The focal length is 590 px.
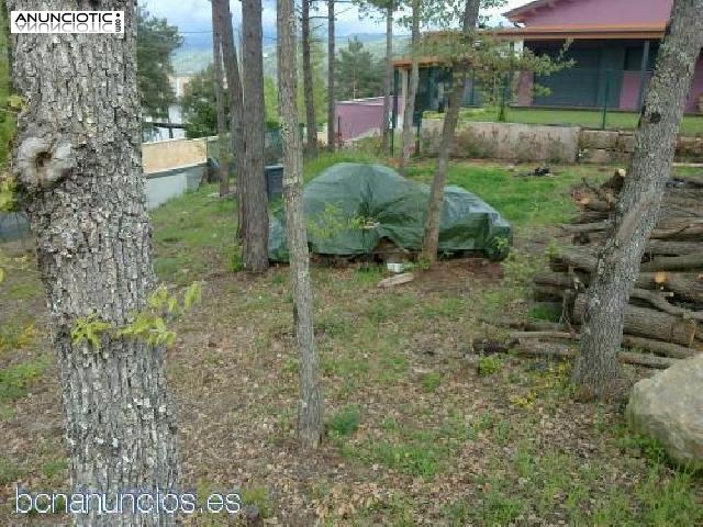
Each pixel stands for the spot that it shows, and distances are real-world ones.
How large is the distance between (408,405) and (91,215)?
4005mm

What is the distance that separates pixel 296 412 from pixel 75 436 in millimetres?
3246

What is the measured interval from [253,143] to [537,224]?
529 cm

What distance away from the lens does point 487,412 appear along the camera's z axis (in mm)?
5383

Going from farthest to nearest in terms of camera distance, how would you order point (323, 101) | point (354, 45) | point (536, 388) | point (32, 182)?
point (354, 45), point (323, 101), point (536, 388), point (32, 182)

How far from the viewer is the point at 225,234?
1232cm

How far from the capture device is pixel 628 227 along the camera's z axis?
491 centimetres

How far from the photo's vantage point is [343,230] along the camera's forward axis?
8914mm

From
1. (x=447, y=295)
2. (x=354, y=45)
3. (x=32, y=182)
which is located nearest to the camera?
(x=32, y=182)

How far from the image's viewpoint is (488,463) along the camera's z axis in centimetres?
468

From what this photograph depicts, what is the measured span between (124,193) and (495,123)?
15185 mm

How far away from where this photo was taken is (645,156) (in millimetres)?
4750

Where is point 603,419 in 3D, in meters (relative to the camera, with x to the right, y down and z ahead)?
(2.17, 1.35, 5.12)

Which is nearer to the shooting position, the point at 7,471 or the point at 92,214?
the point at 92,214

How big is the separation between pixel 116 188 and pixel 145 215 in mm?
175

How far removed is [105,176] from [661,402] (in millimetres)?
4311

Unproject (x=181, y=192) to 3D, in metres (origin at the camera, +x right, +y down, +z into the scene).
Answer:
(-6.93, -2.89, 24.27)

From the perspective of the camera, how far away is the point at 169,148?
93.1 ft

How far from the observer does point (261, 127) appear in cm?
889

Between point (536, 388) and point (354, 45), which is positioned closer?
point (536, 388)

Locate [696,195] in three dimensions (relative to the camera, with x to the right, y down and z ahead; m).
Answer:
(5.38, -1.05, 9.27)

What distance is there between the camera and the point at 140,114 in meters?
2.28

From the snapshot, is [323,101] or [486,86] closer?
[486,86]
